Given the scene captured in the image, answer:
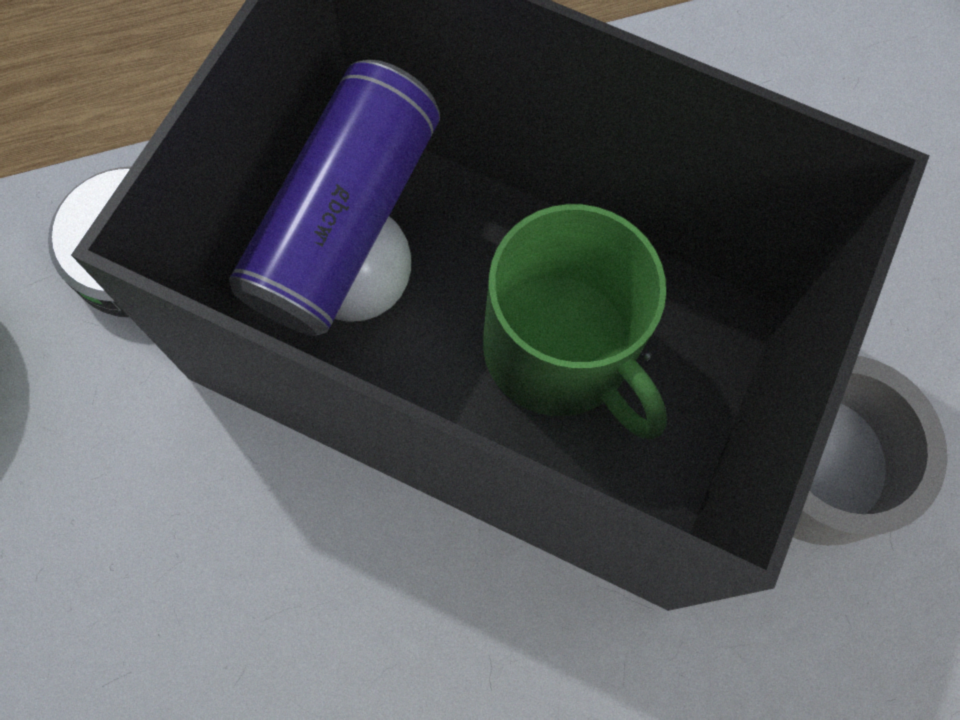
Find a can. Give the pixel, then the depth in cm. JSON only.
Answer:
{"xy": [336, 197], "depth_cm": 42.6}

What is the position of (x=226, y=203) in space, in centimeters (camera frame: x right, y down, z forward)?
(-12.9, -8.0, 45.8)

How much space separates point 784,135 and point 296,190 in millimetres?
227

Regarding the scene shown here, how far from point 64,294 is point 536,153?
0.29 metres

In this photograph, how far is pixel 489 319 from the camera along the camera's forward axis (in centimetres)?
46.0

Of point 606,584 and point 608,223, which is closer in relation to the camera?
point 608,223

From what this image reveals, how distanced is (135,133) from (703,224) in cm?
135.9

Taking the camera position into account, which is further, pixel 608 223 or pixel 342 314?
pixel 342 314

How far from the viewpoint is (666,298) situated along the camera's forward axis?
54.2cm

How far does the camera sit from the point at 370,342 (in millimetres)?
528

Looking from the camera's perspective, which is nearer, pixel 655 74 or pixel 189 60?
pixel 655 74

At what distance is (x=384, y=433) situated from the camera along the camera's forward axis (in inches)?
15.68

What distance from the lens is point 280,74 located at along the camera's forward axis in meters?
0.45

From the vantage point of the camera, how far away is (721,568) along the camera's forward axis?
0.34 metres

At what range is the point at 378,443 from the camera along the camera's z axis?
42.8 centimetres

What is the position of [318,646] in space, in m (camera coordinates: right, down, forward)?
(-0.086, 0.152, 0.477)

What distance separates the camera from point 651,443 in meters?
0.51

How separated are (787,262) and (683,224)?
2.40 inches
